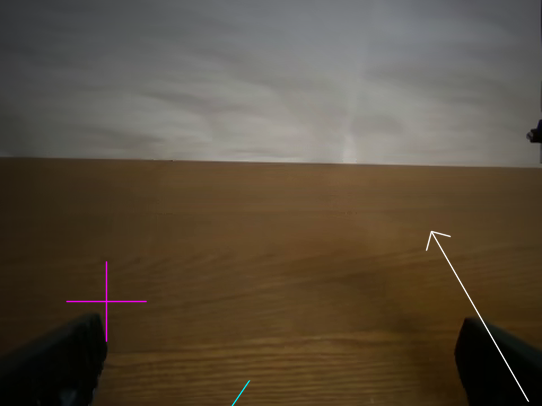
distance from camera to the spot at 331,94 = 61.1 cm.
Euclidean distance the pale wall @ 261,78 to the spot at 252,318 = 39.2 cm.
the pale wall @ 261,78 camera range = 58.1 cm.
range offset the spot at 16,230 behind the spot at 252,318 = 8.4 cm.
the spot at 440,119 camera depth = 66.6 cm.
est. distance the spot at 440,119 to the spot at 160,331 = 59.9 cm.
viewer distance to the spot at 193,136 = 61.2 cm.
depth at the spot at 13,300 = 32.8 cm.
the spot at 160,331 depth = 31.2 cm.
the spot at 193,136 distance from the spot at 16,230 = 29.1 cm.
